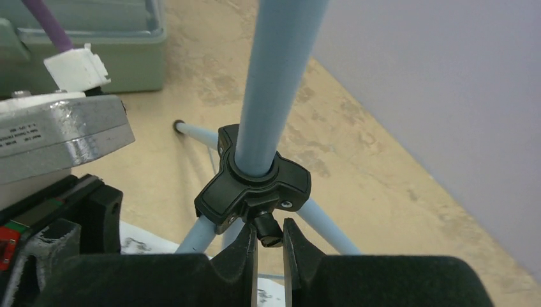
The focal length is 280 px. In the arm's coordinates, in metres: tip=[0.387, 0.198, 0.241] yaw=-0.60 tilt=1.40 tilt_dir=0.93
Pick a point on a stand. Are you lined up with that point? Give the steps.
Stand: at (277, 77)
Going straight down, the gripper lands at: (270, 225)
Error right in the picture ≈ -0.012 m (measured in the arm's xy plane; from this camera angle, the point appears right of the landing spot)
Error up in the picture ≈ 0.015 m
Picture right, in the arm's axes = (cos(yaw), sin(yaw)) = (cos(-0.60), sin(-0.60)) = (0.825, -0.565)
Picture up, in the arm's axes = (-sin(yaw), cos(yaw)) = (0.565, 0.825)
Move = error right × picture right + error up × picture up = -0.012 × (0.825, -0.565) + 0.015 × (0.565, 0.825) = (-0.001, 0.019) m
Target = tip + move = (0.387, 0.198) + (-0.001, 0.019) = (0.386, 0.217) m
Distance to move = √((-0.001)² + 0.019²) = 0.019 m
Lined up (within 0.02 m)? 0.019 < 0.02, so yes
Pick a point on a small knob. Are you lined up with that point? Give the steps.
Small knob: at (271, 236)
Going straight down, the gripper lands at: (270, 225)
Error right in the picture ≈ -0.002 m
Error up in the picture ≈ -0.012 m
Picture right, in the arm's axes = (cos(yaw), sin(yaw)) = (cos(-0.60), sin(-0.60)) = (0.825, -0.565)
Picture up, in the arm's axes = (-sin(yaw), cos(yaw)) = (0.565, 0.825)
Move = error right × picture right + error up × picture up = -0.002 × (0.825, -0.565) + (-0.012) × (0.565, 0.825) = (-0.008, -0.009) m
Target = tip + move = (0.387, 0.198) + (-0.008, -0.009) = (0.379, 0.189) m
Distance to move = √((-0.008)² + (-0.009)²) = 0.012 m
Lined up (within 0.02 m)? 0.012 < 0.02, so yes
